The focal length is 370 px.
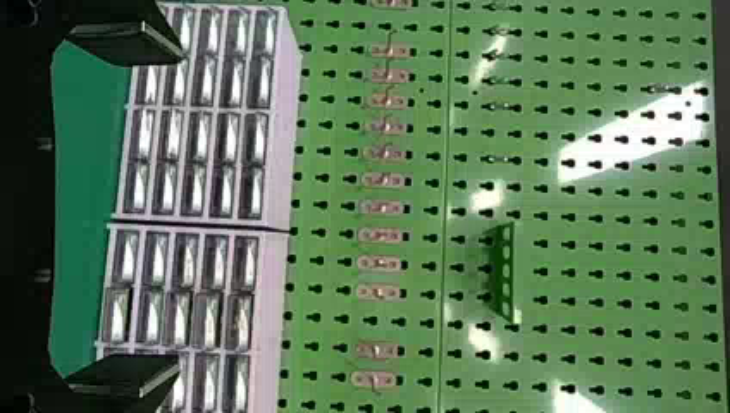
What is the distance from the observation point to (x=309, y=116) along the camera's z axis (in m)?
0.69

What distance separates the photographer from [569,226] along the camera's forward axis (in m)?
0.66

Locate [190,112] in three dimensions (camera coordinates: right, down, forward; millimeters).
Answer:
(-255, -141, 535)

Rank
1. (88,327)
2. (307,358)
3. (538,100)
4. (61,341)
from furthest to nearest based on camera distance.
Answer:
1. (538,100)
2. (307,358)
3. (88,327)
4. (61,341)

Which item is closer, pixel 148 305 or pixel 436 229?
pixel 148 305

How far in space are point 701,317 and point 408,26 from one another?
0.74m

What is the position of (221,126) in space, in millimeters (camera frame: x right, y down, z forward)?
(-211, -121, 537)

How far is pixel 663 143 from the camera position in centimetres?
67.4

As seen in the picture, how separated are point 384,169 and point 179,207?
1.118ft

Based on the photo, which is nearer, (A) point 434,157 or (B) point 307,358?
(B) point 307,358

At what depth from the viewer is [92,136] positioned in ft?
1.59

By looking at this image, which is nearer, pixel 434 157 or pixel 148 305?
pixel 148 305

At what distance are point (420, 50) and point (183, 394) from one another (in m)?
0.68

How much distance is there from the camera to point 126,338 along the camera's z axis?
0.50 m

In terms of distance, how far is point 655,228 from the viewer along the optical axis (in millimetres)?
659

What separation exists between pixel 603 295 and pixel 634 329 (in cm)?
7.8

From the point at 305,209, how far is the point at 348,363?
0.28 m

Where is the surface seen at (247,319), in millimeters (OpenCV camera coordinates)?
(-162, 147, 500)

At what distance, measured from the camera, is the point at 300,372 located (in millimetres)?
642

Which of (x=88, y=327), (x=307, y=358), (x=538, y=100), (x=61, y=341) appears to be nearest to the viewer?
(x=61, y=341)

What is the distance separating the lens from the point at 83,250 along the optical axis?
0.48 meters

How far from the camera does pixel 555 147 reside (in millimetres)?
677

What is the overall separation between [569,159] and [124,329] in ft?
2.50
